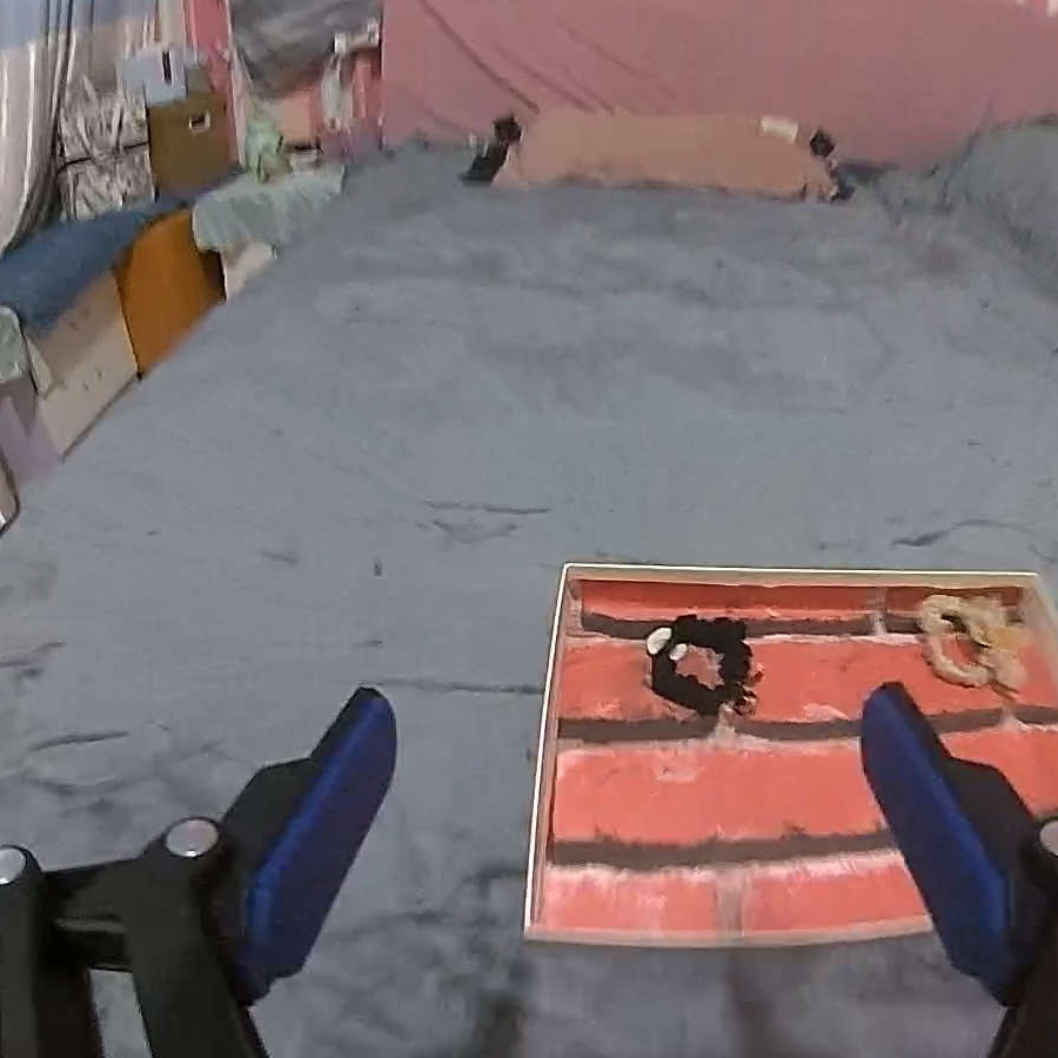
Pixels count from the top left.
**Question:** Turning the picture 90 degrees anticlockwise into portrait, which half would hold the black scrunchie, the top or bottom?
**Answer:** top

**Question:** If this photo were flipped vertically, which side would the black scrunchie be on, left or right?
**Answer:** right

